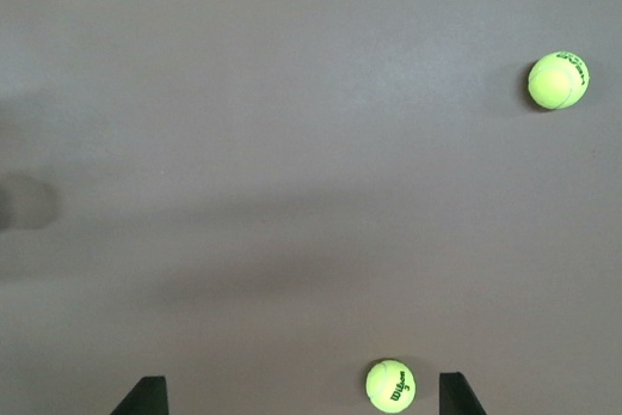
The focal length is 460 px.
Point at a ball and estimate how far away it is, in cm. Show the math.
Pixel: (390, 385)
Edges: (371, 367), (409, 404)
Size in pixels = sqrt((409 - 371)^2 + (404 - 367)^2) = 53 px
True size: about 6.9 cm
Depth = focal length * true size / size in pixels = 460 * 6.9 / 53 = 59.9 cm
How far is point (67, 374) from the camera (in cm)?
69.6
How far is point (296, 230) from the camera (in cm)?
64.0
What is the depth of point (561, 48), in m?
0.581
